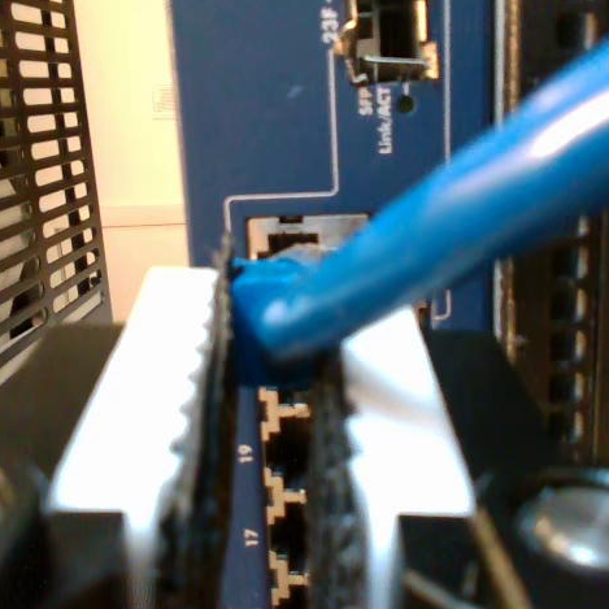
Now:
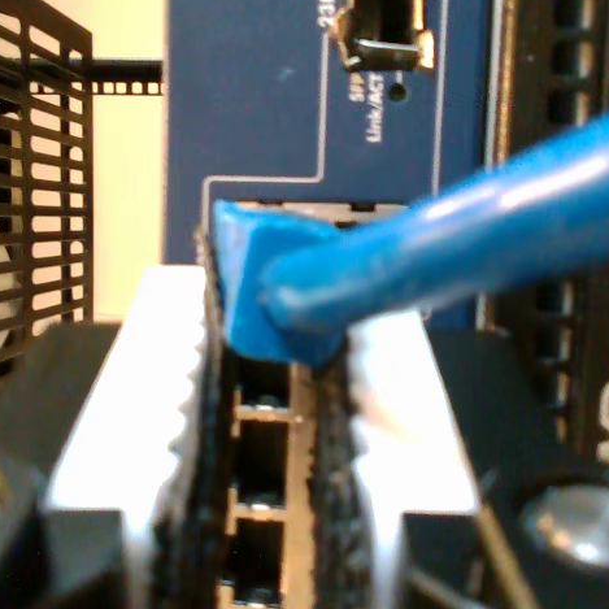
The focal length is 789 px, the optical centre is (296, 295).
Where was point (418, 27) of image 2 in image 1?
[422, 39]
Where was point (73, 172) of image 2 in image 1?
[64, 90]
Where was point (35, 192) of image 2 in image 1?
[30, 119]
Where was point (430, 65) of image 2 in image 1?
[436, 76]
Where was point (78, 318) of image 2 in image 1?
[88, 239]
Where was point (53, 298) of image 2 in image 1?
[62, 222]
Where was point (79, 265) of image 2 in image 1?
[82, 185]
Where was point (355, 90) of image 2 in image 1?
[363, 104]
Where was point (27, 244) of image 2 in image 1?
[30, 174]
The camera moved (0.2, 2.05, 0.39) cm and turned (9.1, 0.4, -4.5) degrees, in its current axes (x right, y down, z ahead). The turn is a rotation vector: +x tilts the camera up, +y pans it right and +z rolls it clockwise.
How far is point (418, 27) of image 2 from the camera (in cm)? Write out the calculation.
In image 1: (422, 39)
Lens distortion: small
Corrected for the turn = (422, 39) rotated by (-9.1, -0.4, 4.5) degrees = (426, 182)
Parallax in y = 182 - 27 = 155 px
Pixels from centre = 182 - 295 = -113 px
Depth = (focal length * move down - pixels from centre * move ahead) / parallax = (789 * 2.05 - (-113) * 0.39) / 155 = (1617.45 - (-44.07)) / 155 = 1661.52 / 155 = 10.7 cm
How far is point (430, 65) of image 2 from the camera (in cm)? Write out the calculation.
In image 1: (436, 76)
Lens distortion: small
Corrected for the turn = (436, 76) rotated by (-9.1, -0.4, 4.5) degrees = (438, 217)
Parallax in y = 217 - 65 = 152 px
Pixels from centre = 217 - 295 = -78 px
Depth = (focal length * move down - pixels from centre * move ahead) / parallax = (789 * 2.05 - (-78) * 0.39) / 152 = (1617.45 - (-30.42)) / 152 = 1647.87 / 152 = 10.8 cm
